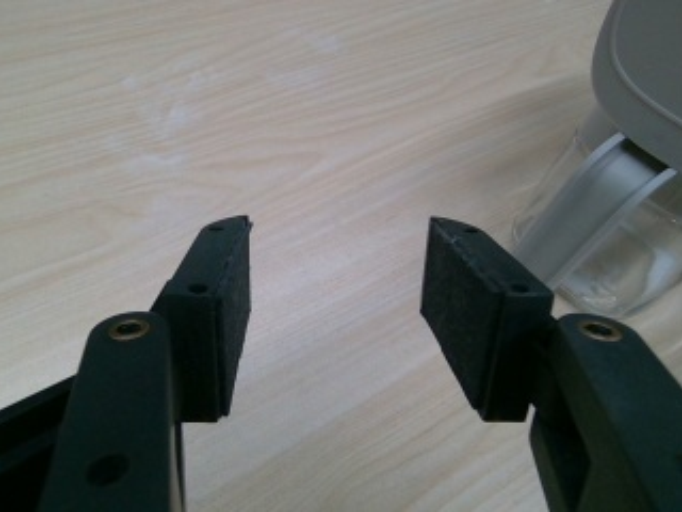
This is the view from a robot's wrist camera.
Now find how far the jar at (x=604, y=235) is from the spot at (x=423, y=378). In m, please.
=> 0.088 m
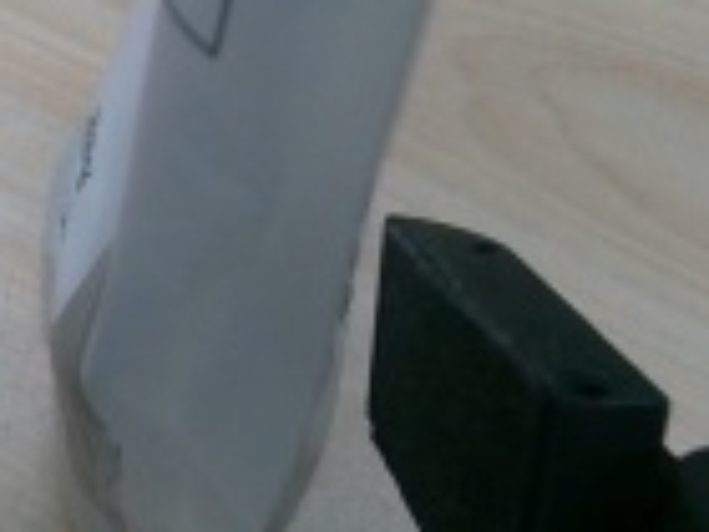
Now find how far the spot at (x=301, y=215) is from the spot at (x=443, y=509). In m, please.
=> 0.038 m
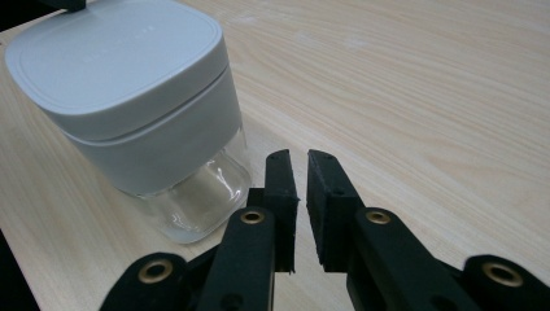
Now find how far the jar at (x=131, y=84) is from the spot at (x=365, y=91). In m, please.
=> 0.213 m
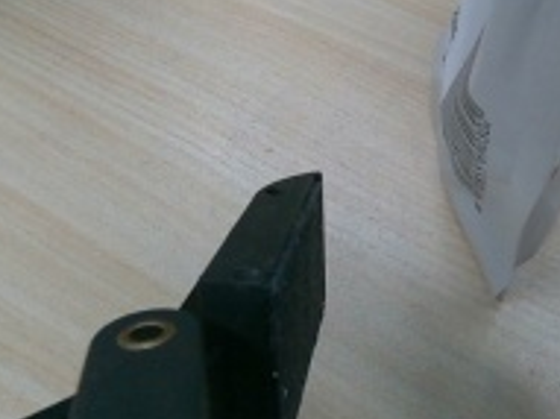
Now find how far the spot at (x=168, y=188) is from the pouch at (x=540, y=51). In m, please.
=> 0.100 m
